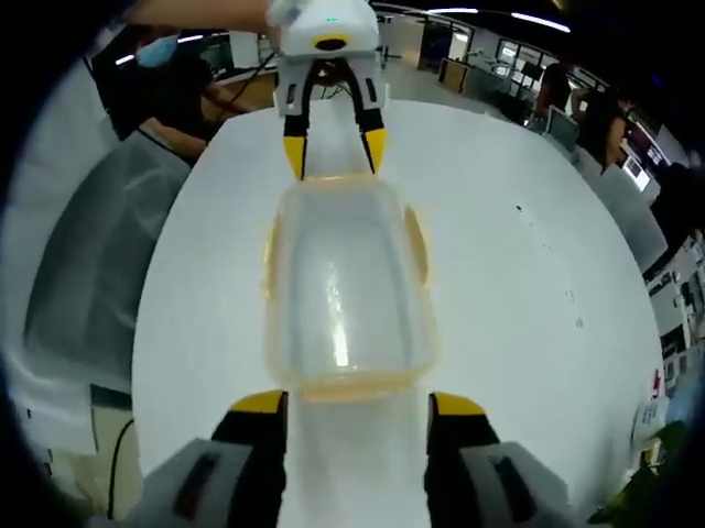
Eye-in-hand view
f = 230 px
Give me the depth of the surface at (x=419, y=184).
30.9 cm
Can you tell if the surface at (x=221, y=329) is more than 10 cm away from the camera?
yes
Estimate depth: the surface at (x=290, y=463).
14.9 cm
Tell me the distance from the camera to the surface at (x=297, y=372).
18.9 cm
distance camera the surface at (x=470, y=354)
19.7 cm
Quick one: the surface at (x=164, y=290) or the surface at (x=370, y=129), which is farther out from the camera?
the surface at (x=164, y=290)
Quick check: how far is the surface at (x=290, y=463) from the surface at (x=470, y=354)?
19.6 cm
